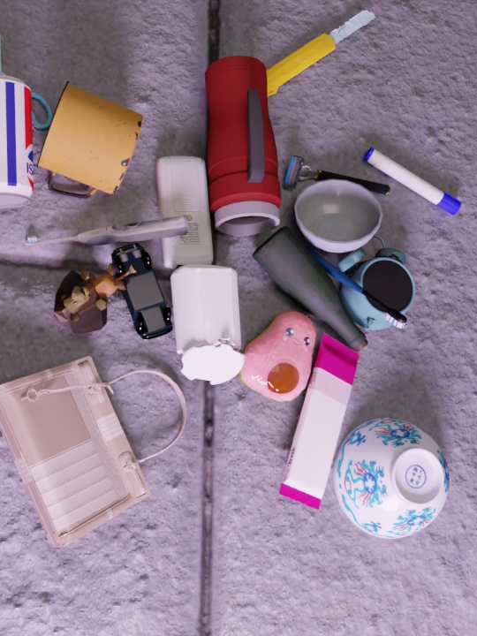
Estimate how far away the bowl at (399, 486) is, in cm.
94.5
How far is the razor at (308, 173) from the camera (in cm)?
103.2
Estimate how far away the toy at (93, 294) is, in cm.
89.2
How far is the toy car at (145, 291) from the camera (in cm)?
92.7
